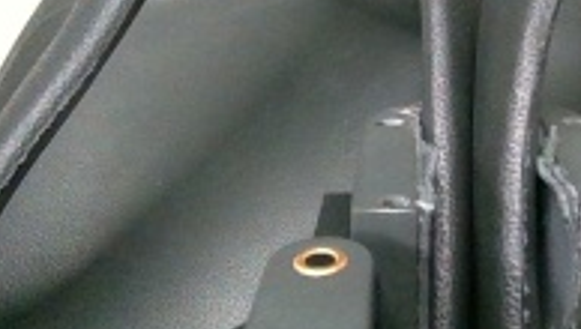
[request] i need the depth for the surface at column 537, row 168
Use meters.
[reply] 0.083 meters
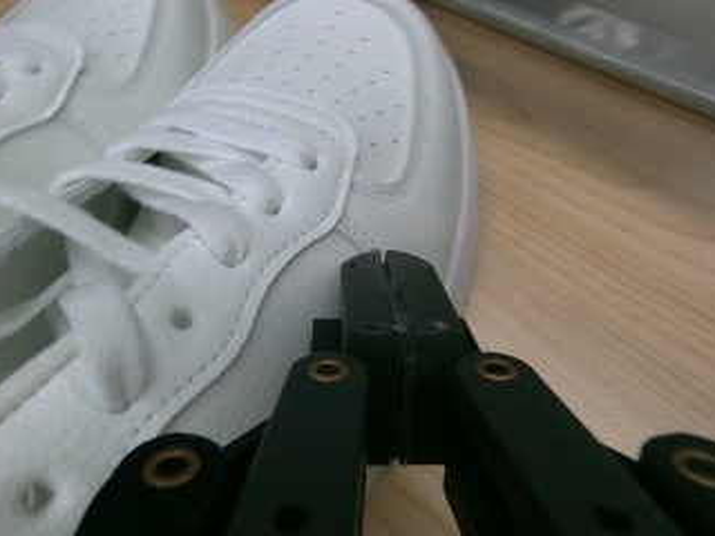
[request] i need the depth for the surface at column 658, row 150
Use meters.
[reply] 0.176 meters
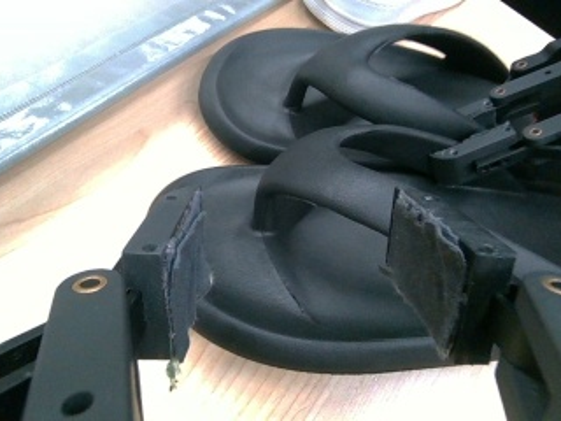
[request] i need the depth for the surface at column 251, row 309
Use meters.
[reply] 0.170 meters
